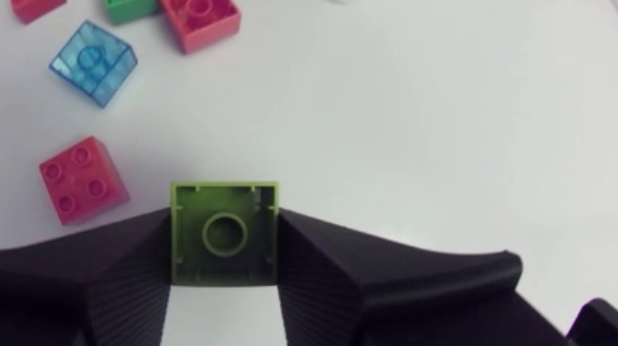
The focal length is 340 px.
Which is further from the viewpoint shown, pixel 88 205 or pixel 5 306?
pixel 88 205

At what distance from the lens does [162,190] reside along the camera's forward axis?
15.1 cm

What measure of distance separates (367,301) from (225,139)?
13.2 cm

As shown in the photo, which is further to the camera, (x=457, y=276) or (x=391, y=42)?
(x=391, y=42)

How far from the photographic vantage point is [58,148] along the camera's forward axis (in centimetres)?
13.8

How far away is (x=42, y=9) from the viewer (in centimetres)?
13.7

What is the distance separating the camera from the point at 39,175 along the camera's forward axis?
0.134 metres

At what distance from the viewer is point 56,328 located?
3.3 cm

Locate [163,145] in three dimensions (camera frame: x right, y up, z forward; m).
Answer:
(-0.069, 0.013, 0.154)

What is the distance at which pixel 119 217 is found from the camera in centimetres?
14.5

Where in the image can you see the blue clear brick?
(94,65)

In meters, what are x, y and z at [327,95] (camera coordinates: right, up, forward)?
(0.011, 0.041, 0.180)

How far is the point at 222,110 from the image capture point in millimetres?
164

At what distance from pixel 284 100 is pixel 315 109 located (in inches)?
0.68

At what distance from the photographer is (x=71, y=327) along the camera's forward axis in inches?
1.33

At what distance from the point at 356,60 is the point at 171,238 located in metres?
0.144

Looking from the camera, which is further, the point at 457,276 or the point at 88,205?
the point at 88,205

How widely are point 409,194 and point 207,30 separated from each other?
0.135 metres
